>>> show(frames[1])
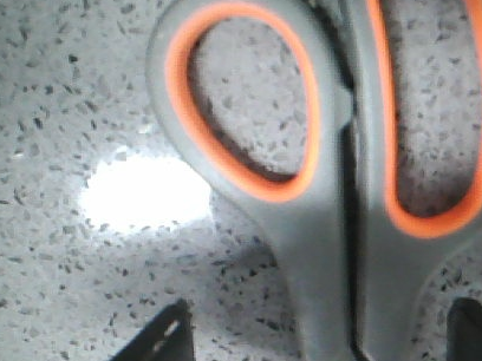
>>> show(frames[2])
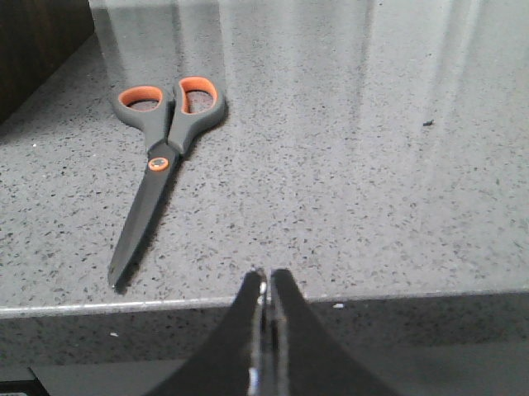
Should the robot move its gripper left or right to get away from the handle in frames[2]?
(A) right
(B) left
A
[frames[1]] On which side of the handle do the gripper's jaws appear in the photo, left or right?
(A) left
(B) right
A
